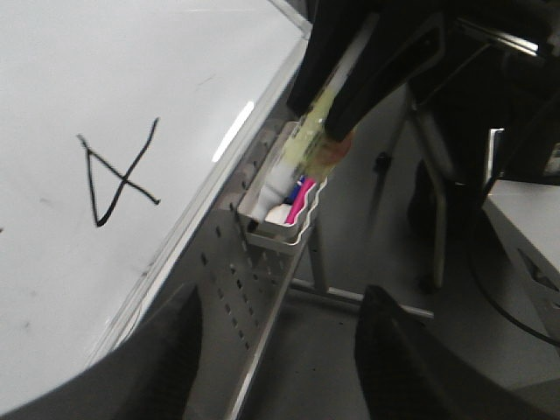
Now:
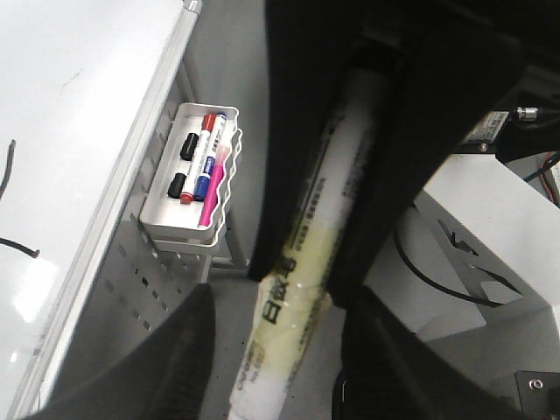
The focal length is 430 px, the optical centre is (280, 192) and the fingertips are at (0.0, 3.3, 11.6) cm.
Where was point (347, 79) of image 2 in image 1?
[364, 18]
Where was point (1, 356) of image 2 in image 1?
[119, 270]
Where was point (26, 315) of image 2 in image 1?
[142, 246]
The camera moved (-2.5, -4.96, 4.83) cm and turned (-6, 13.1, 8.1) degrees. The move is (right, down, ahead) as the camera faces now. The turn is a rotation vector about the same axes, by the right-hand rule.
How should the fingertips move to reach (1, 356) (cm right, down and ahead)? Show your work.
In image 1: (119, 270)
Lens distortion: small
With the camera's turn undone = (119, 270) rotated by (6, -13.1, -8.1) degrees = (10, 262)
Parallax in y = 262 - 356 = -94 px
Pixels from centre = 262 - 192 = 70 px
Depth = (focal length * move down - pixels from centre * move ahead) / parallax = (430 * (-4.96) - 70 * 4.83) / (-94) = (-2132.8 - 338.1) / (-94) = -2470.9 / (-94) = 26.3 cm
Right of the camera ~ -16.9 cm
Down from the camera ~ 9.9 cm
Offset = (right, down, depth) - fingertips = (-16.9, 9.9, 26.3) - (0.0, 3.3, 11.6) = (-16.9, 6.6, 14.7) cm
Between the fingers? no
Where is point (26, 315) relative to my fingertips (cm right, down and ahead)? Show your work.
In image 1: (142, 246)
Lens distortion: small
With the camera's turn undone = (142, 246) rotated by (6, -13.1, -8.1) degrees = (32, 232)
Parallax in y = 232 - 315 = -83 px
Pixels from centre = 232 - 192 = 40 px
Depth = (focal length * move down - pixels from centre * move ahead) / parallax = (430 * (-4.96) - 40 * 4.83) / (-83) = (-2132.8 - 193.2) / (-83) = -2326 / (-83) = 28.0 cm
Right of the camera ~ -16.3 cm
Down from the camera ~ 7.9 cm
Offset = (right, down, depth) - fingertips = (-16.3, 7.9, 28.0) - (0.0, 3.3, 11.6) = (-16.3, 4.6, 16.4) cm
Between the fingers? no
